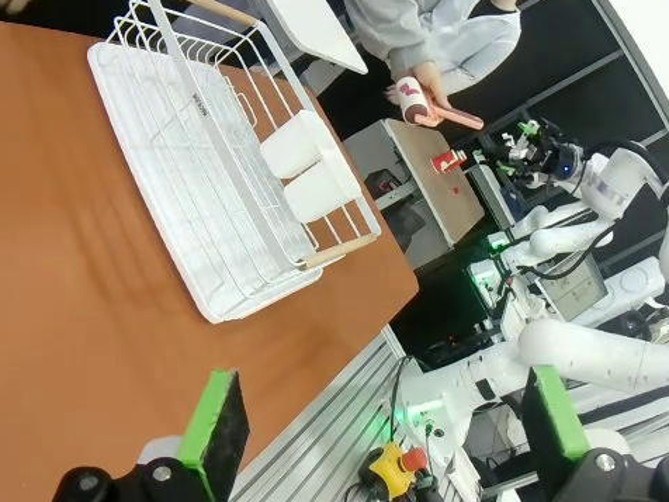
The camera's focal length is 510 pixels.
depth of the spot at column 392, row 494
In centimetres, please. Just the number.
80.1
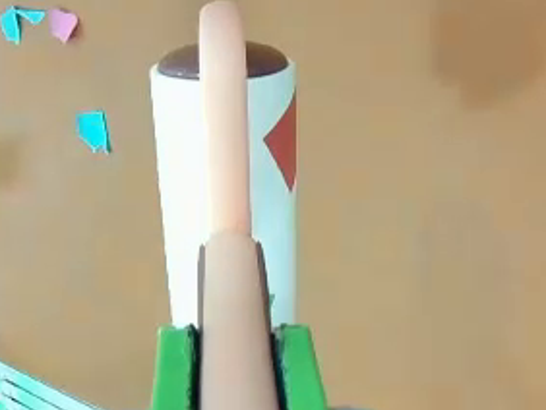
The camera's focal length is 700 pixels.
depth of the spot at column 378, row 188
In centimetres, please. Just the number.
39.3
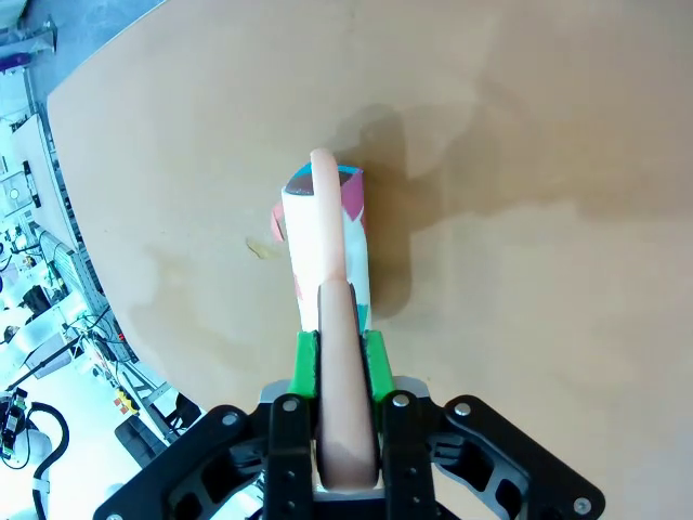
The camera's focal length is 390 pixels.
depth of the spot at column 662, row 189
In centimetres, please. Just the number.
13.1
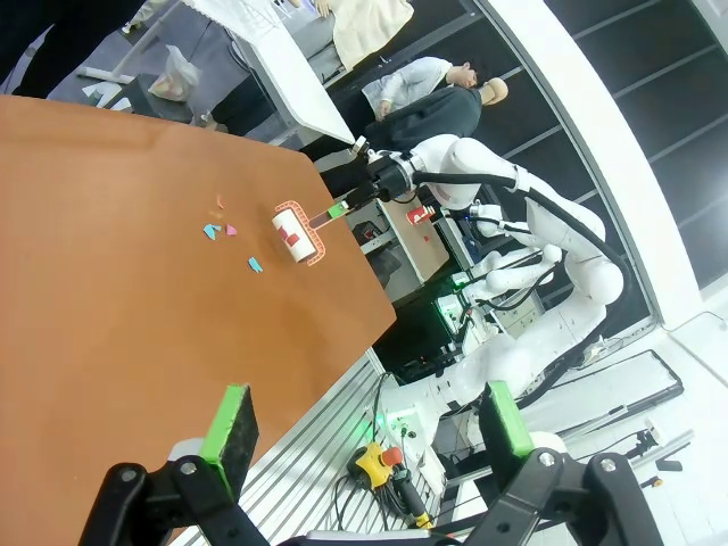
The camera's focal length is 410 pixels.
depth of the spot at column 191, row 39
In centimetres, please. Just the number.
246.4
